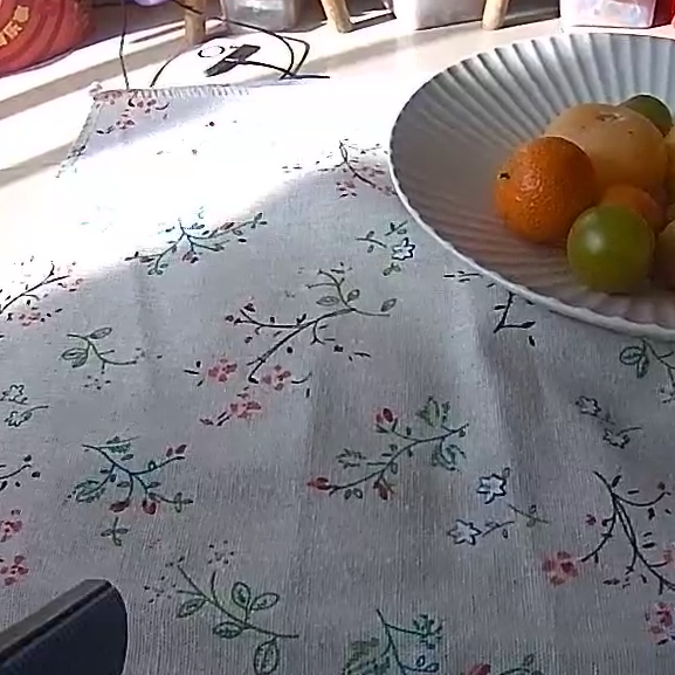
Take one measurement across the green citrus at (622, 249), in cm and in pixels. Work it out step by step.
True size ≈ 2.9 cm
Endpoints: (566, 239), (654, 255)
Size in pixels = √((654 − 566)² + (255 − 239)²) = 89 px
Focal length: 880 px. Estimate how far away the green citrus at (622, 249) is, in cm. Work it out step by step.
Distance from the camera = focal length × true size / size in pixels = 880 × 2.9 / 89 = 28.7 cm
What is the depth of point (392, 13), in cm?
124.1
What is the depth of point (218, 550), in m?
0.24
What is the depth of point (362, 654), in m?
0.22
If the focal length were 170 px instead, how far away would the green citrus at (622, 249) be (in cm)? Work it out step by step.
Distance from the camera = focal length × true size / size in pixels = 170 × 2.9 / 89 = 5.5 cm
